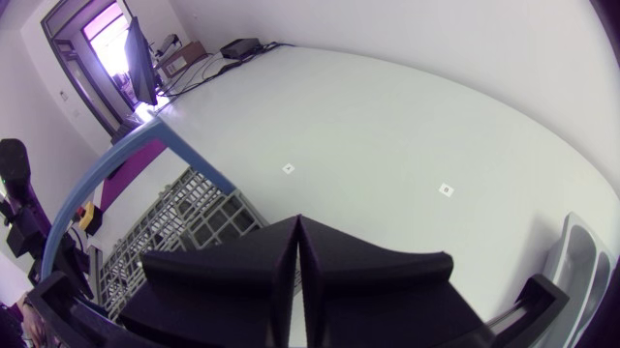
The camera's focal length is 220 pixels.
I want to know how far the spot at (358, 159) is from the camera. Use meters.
roughly 0.315 meters
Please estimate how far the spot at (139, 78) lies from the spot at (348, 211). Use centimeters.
roughly 96.2 centimeters
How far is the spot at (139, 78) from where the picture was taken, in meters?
roughly 0.701 meters
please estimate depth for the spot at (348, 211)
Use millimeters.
roughly 267 millimeters
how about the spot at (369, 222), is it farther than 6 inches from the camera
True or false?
true
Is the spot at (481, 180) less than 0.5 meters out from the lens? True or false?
true
